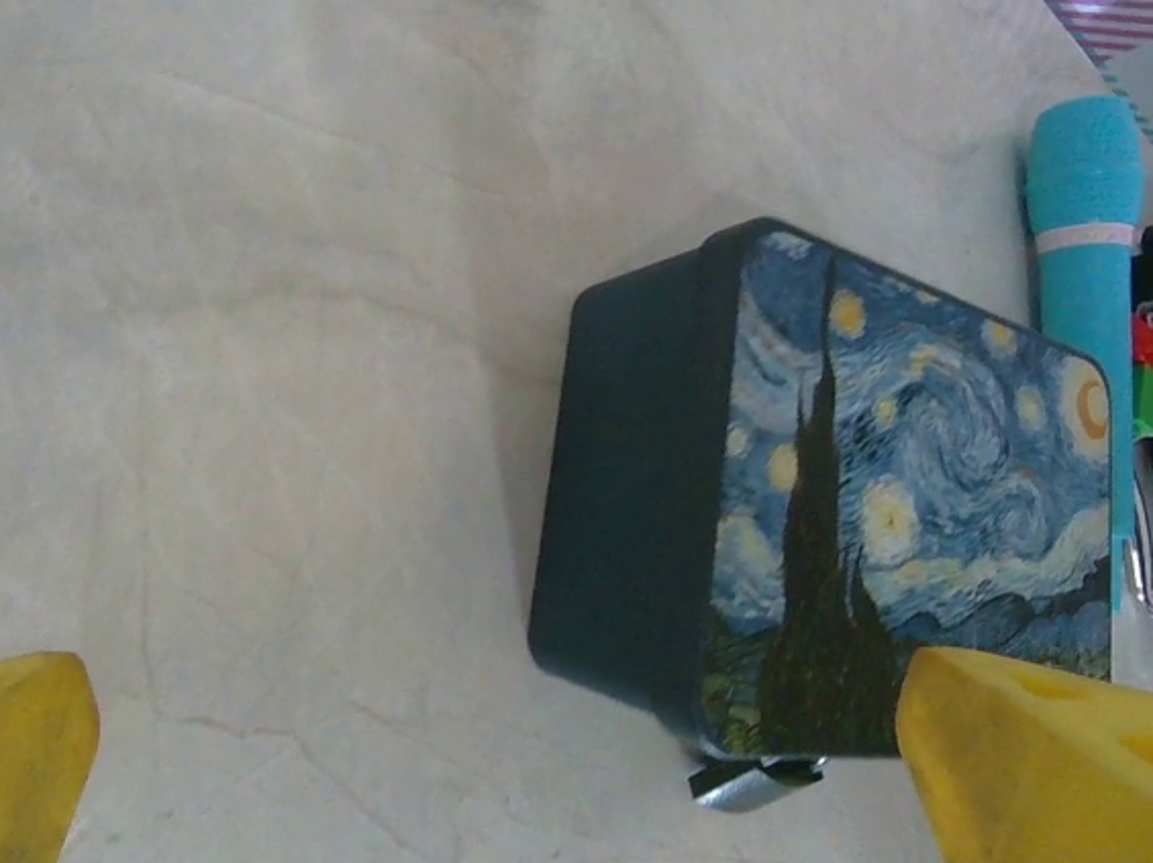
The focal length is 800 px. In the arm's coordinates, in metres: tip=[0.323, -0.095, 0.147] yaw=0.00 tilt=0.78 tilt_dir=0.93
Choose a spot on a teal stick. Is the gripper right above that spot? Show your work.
Teal stick: at (1088, 184)
Going straight down, the gripper lands at: (234, 597)
Gap right in the picture ≈ 0.356 m
Gap up in the picture ≈ 0.163 m
Picture right, in the arm's axes = (cos(yaw), sin(yaw)) = (cos(0.00), sin(0.00)) = (1.000, 0.000)
Picture up, in the arm's axes = (-sin(yaw), cos(yaw)) = (0.000, 1.000)
Move = gap right × picture right + gap up × picture up = 0.356 × (1.000, 0.000) + 0.163 × (0.000, 1.000) = (0.356, 0.163) m
New position = tip + move = (0.323, -0.095) + (0.356, 0.163) = (0.679, 0.068) m
Length of the move = √(0.356² + 0.163²) = 0.392 m
Lined up (within 0.02 m)? 0.392 ≥ 0.02, so no
